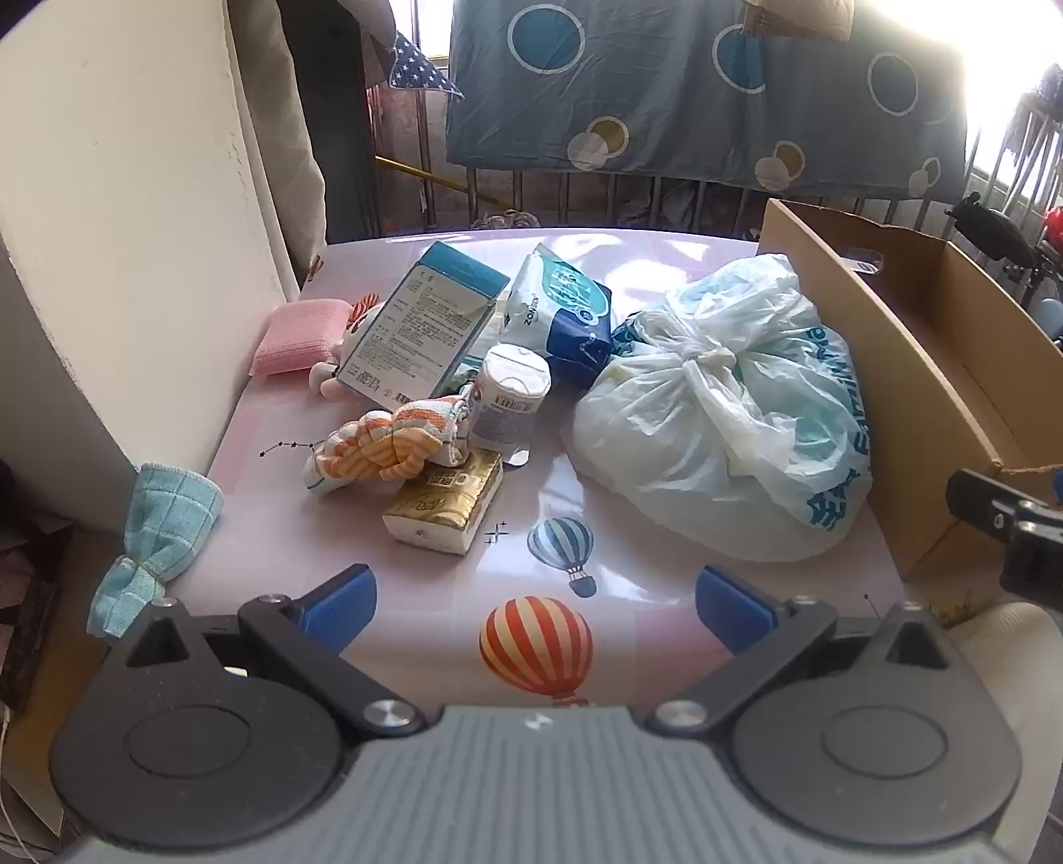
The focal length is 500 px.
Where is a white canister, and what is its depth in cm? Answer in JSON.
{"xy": [509, 403], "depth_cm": 29.6}
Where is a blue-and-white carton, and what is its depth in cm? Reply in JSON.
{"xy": [426, 326], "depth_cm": 34.1}
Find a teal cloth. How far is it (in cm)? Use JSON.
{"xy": [157, 539], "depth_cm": 23.6}
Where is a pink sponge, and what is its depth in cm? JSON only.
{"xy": [299, 336], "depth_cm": 40.6}
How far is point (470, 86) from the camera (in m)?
1.148
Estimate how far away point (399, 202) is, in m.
1.442
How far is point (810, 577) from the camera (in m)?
0.283
